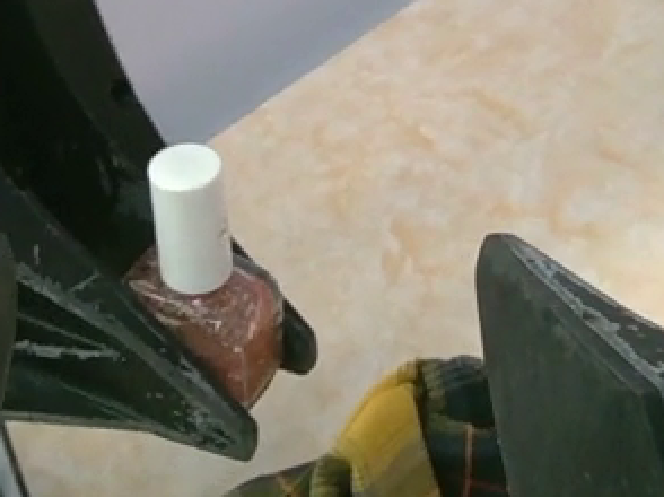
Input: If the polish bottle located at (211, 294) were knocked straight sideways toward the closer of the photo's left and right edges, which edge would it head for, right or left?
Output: left
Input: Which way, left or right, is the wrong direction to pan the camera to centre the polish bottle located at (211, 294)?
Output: right
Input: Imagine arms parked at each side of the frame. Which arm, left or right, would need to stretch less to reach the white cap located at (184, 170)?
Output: left
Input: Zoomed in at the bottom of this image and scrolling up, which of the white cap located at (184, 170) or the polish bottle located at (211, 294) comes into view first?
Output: the polish bottle
